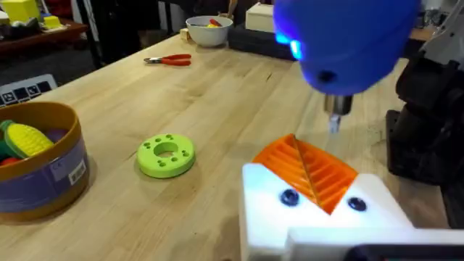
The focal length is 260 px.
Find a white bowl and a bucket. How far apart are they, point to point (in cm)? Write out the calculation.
White bowl: pixel (208, 29), depth ≈ 80.4 cm
Bucket: pixel (40, 184), depth ≈ 29.7 cm
Difference in the image plane ≈ 40.2 cm
Depth difference = 80.4 - 29.7 = 50.7 cm
Distance = √(difference in the image plane² + depth difference²) = √(40.2² + 50.7²) = 64.7 cm
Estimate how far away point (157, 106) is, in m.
0.559
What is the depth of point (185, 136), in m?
0.473
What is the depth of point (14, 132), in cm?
31.3
